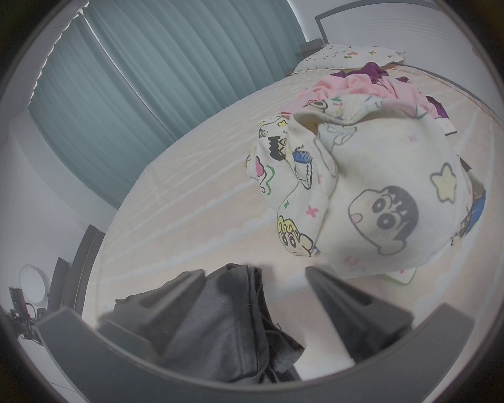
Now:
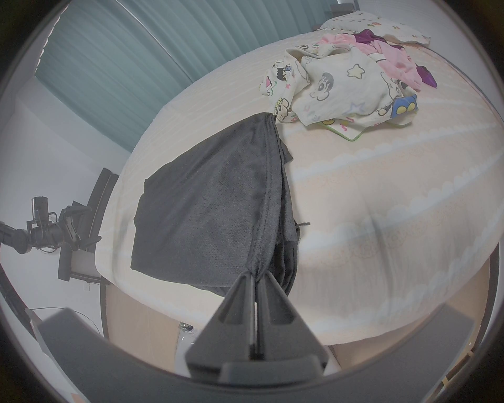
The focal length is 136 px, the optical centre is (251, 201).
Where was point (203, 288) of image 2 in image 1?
out of view
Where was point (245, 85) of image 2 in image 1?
[226, 155]
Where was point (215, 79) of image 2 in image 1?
[194, 141]
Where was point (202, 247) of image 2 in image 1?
out of view
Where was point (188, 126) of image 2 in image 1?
[161, 214]
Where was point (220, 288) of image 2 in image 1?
out of view
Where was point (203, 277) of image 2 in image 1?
out of view
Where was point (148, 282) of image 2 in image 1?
out of view
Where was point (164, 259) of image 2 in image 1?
out of view
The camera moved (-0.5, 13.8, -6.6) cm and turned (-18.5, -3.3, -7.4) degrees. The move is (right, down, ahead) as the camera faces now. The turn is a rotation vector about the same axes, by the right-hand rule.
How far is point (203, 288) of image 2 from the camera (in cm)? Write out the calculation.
In image 1: out of view, so can't triangulate
Estimated depth ≈ 13.2 cm
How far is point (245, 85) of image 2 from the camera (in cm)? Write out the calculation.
In image 1: (226, 155)
Lens distortion: too large to triangulate
Estimated depth ≈ 32.9 cm
